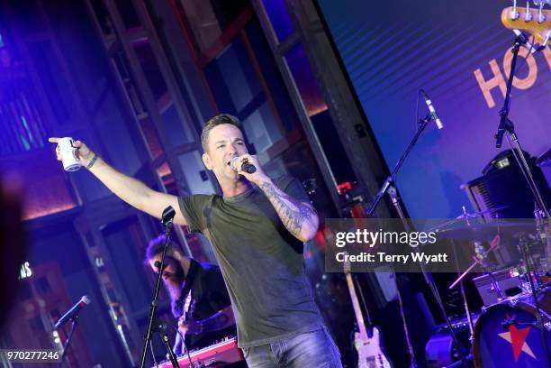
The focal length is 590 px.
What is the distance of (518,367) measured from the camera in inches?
146

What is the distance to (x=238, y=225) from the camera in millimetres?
2451

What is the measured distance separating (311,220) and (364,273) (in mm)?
3340

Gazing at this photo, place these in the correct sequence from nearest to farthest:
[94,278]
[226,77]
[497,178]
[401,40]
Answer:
[497,178], [401,40], [226,77], [94,278]

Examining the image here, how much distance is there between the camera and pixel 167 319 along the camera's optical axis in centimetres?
862

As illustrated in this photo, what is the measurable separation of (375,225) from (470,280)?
0.95 metres

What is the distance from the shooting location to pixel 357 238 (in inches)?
219

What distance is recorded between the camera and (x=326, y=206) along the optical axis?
6121 millimetres

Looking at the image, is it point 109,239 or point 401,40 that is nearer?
point 401,40

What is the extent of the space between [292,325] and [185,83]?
5.81 metres

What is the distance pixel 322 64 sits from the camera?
5.56 meters

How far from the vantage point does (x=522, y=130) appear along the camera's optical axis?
436 centimetres

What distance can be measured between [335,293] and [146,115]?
387cm

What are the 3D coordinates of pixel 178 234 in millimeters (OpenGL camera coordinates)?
(-1331, -700, -8102)

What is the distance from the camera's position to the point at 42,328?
8.48 m

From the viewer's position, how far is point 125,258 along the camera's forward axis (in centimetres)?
932

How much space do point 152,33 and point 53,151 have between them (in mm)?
2765

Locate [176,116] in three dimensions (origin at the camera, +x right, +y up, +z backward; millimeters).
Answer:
(-1349, 910, -7988)

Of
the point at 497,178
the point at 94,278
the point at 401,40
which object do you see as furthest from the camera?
the point at 94,278

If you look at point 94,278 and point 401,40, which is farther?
point 94,278

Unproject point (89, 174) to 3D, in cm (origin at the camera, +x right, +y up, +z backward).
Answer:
(-297, 15, -942)

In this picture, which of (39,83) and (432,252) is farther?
(39,83)

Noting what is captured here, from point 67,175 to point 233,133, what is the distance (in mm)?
7296
